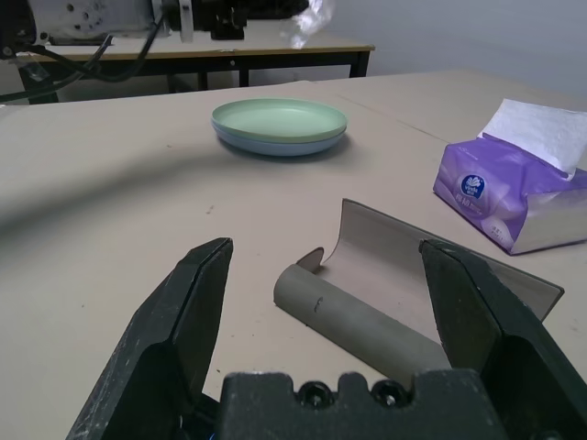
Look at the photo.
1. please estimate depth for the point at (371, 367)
21.5 cm.
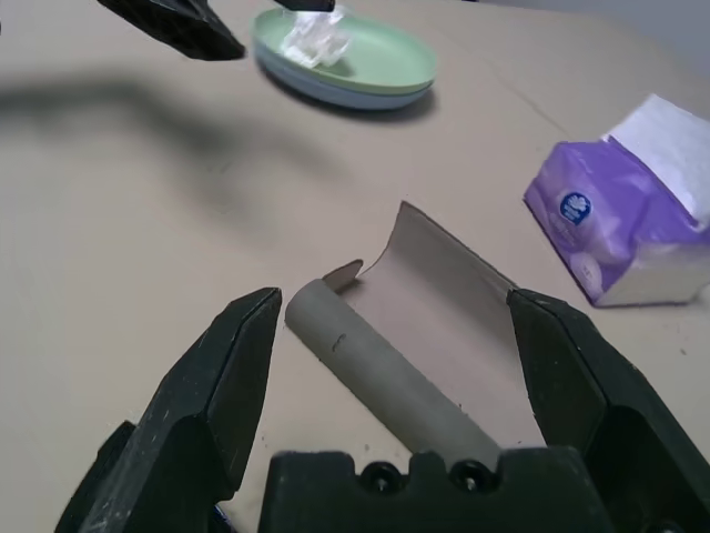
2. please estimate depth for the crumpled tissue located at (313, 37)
40.3 cm.
